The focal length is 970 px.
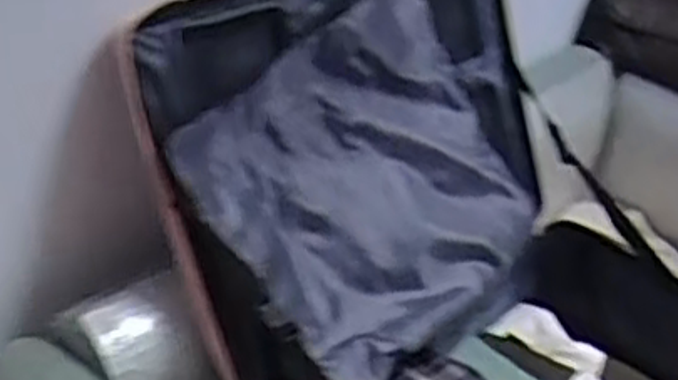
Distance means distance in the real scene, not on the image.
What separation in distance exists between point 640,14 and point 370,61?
2.005 feet

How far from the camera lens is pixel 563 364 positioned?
116.0 centimetres

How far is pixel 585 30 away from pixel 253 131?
2.316ft

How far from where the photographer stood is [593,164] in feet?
4.722

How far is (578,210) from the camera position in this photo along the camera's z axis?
147.9 centimetres

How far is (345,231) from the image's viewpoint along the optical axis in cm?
98.4

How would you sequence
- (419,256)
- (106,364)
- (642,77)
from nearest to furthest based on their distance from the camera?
1. (106,364)
2. (419,256)
3. (642,77)

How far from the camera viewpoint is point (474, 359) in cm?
112.0

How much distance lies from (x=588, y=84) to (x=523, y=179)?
27.5 centimetres

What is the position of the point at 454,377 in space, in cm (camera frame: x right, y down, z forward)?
(12.4, 20.1, 103.6)

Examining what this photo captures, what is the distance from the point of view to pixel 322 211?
96.7cm

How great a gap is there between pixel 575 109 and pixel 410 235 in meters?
0.491

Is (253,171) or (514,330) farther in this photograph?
(514,330)

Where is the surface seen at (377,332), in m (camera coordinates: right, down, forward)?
(0.038, 0.139, 0.946)

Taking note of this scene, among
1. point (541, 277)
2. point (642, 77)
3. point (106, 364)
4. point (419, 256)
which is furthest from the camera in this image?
point (642, 77)

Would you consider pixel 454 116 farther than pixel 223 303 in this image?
Yes

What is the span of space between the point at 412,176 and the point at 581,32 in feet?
1.772

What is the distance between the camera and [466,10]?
3.601ft

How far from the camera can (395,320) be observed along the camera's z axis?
965mm

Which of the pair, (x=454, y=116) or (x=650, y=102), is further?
(x=650, y=102)

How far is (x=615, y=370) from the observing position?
1.145 m

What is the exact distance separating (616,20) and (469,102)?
0.457m

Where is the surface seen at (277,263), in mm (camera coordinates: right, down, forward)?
(-57, 68, 894)
